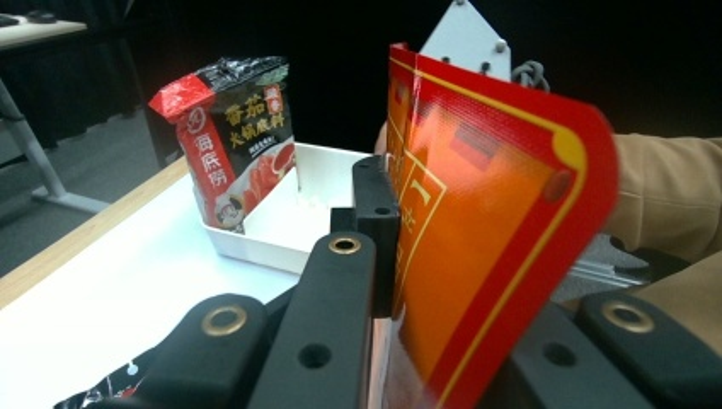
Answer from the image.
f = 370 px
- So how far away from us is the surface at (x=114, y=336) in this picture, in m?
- 0.350 m
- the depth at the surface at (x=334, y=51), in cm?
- 78.1 cm
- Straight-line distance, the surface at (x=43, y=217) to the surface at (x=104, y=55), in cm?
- 105.1 cm
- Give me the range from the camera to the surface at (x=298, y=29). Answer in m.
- 0.787 m
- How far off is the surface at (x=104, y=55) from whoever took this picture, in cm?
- 206.4 cm
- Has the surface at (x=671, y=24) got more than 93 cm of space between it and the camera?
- no
